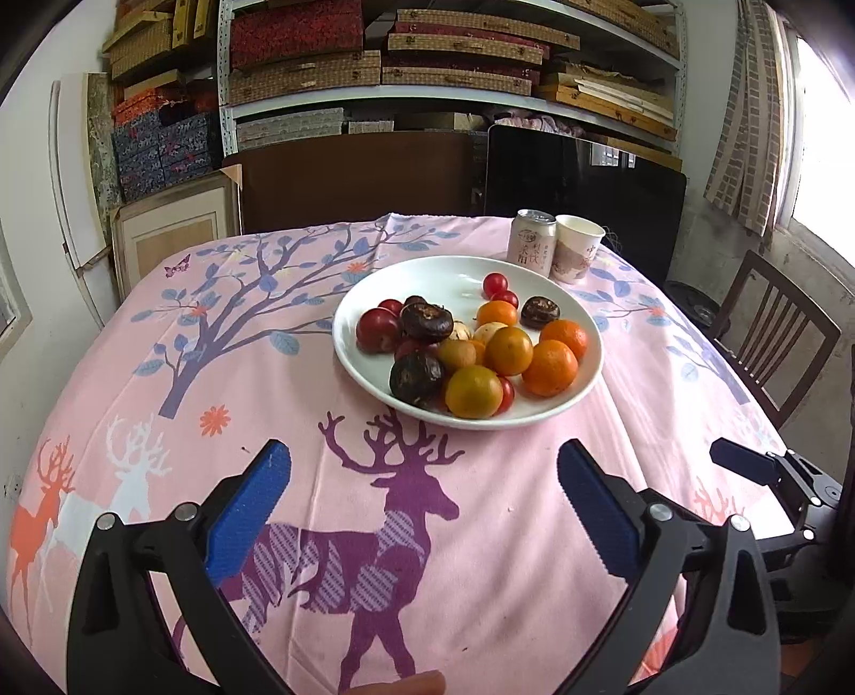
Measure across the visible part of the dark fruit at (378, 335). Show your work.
Physical size: about 4.0 cm
Edge pixels: (378, 307), (378, 352)
Size in the image = 352 - 307 = 45 px
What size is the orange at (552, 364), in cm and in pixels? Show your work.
Physical size: about 4.5 cm
Edge pixels: (539, 395), (563, 343)
Size in the image = sqrt((563 - 539)^2 + (395 - 343)^2) = 57 px
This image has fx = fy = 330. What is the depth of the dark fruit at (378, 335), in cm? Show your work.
Distance = focal length * physical size / size in the image = 330 * 4.0 / 45 = 29.3 cm
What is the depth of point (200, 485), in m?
0.192
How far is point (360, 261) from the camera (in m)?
0.455
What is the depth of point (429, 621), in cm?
14.2
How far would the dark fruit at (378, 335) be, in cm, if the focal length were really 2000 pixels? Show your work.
Distance = focal length * physical size / size in the image = 2000 * 4.0 / 45 = 177.8 cm
